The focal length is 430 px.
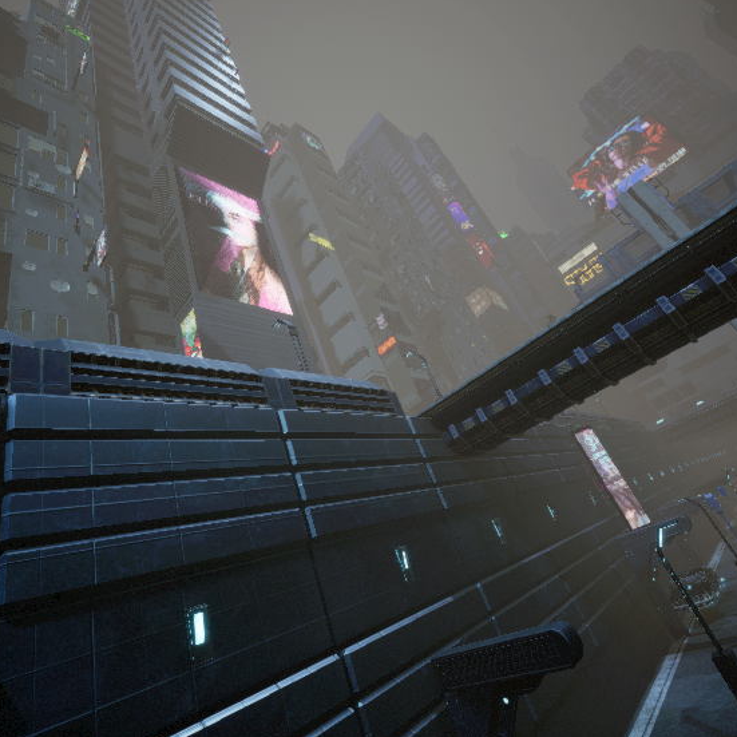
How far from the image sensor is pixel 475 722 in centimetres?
998

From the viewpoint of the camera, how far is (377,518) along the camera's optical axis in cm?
1235

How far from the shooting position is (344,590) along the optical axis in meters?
10.5

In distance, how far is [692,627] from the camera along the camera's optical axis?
74.7ft

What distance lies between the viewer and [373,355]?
57072 mm

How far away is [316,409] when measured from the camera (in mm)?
13759

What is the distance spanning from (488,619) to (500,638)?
3.64 metres

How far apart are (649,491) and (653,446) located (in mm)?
15171

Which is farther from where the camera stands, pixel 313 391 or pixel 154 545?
pixel 313 391

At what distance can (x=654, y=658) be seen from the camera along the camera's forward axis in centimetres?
1988

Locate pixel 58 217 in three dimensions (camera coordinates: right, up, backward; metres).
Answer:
(-19.37, 9.46, -25.93)

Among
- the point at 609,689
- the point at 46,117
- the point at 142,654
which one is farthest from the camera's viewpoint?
the point at 46,117

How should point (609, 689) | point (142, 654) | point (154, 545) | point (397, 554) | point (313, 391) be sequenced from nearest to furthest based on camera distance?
point (142, 654)
point (154, 545)
point (397, 554)
point (313, 391)
point (609, 689)

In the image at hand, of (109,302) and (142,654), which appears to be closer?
(142,654)

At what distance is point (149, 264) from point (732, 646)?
39052mm

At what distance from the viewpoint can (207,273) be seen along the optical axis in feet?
157

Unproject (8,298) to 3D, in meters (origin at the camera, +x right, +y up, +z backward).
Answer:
(-18.53, 3.60, -21.44)

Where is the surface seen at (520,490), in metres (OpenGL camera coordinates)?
(6.83, -5.44, -19.59)

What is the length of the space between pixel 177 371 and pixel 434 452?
965 centimetres

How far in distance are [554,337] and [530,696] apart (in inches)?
423

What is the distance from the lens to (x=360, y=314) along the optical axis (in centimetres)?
6071

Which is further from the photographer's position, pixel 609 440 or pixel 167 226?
pixel 609 440

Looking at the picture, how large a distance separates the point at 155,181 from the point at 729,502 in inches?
3299
